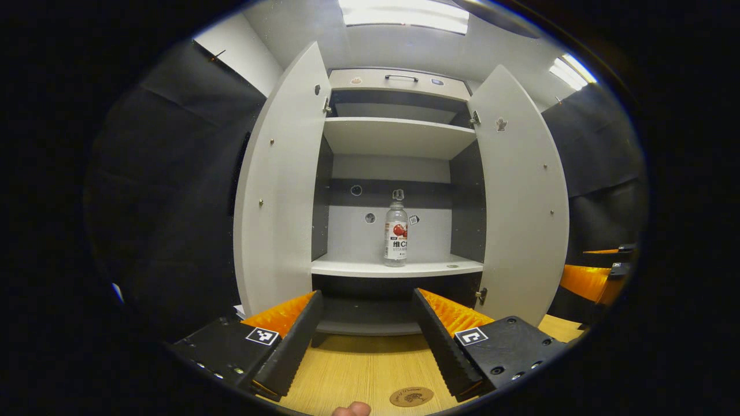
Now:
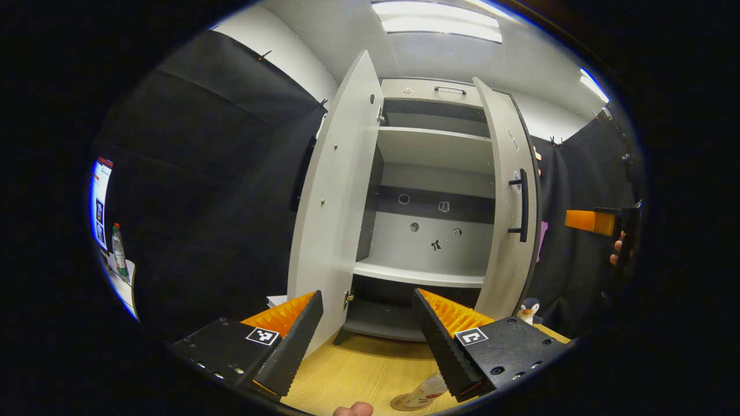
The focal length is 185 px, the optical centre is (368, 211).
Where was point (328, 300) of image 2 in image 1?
hidden
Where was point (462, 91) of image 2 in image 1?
[414, 78]
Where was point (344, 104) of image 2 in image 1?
[283, 96]
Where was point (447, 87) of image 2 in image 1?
[398, 75]
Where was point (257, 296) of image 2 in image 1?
[228, 307]
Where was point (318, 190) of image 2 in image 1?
[254, 191]
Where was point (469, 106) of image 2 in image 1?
[422, 92]
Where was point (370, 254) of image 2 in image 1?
[328, 251]
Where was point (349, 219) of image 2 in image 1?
[297, 218]
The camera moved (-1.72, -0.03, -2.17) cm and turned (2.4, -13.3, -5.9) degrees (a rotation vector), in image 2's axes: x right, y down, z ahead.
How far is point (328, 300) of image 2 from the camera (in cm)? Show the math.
Same point in image 1: hidden, so can't triangulate
Depth by eye ≈ 29.9 cm
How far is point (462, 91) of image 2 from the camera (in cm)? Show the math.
Same point in image 1: (414, 78)
Lens distortion: too large to triangulate
Depth by eye ≈ 45.6 cm
